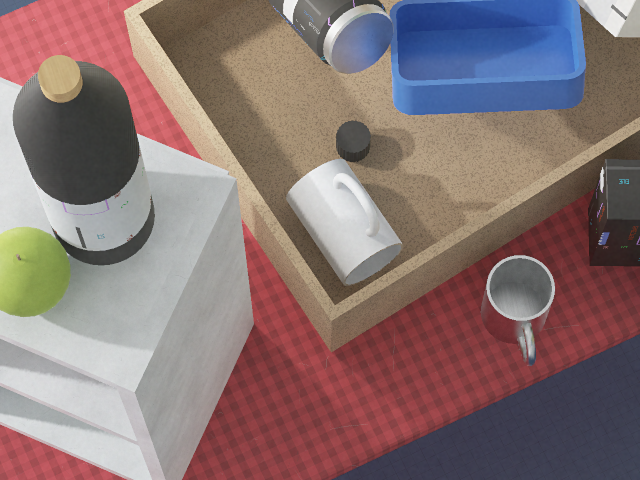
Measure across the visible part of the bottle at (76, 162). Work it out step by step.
Physical size ≈ 8.6 cm
Endpoints: (33, 179), (137, 139)
Size in the image = √((137 − 33)² + (179 − 139)²) = 111 px
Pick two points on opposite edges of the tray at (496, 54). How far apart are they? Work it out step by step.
Physical size ≈ 19.8 cm
Endpoints: (391, 58), (584, 51)
Size in the image = √((584 − 391)² + (58 − 51)²) = 193 px
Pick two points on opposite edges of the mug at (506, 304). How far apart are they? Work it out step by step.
Physical size ≈ 6.7 cm
Endpoints: (483, 298), (546, 316)
Size in the image = √((546 − 483)² + (316 − 298)²) = 66 px
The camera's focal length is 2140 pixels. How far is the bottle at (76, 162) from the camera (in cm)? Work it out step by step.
Distance = focal length × physical size / size in the image = 2140 × 8.6 / 111 = 165.8 cm
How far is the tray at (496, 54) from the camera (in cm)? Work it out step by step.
Distance = focal length × physical size / size in the image = 2140 × 19.8 / 193 = 219.5 cm
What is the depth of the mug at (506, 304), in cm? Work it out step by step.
Distance = focal length × physical size / size in the image = 2140 × 6.7 / 66 = 217.2 cm
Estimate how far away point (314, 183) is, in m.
2.217
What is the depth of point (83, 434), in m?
2.195
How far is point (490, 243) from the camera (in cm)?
223.4
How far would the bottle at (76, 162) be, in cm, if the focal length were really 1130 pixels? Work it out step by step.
Distance = focal length × physical size / size in the image = 1130 × 8.6 / 111 = 87.5 cm
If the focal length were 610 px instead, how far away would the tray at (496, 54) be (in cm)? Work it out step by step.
Distance = focal length × physical size / size in the image = 610 × 19.8 / 193 = 62.6 cm
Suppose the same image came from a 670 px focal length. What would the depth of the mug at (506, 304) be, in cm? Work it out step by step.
Distance = focal length × physical size / size in the image = 670 × 6.7 / 66 = 68.0 cm
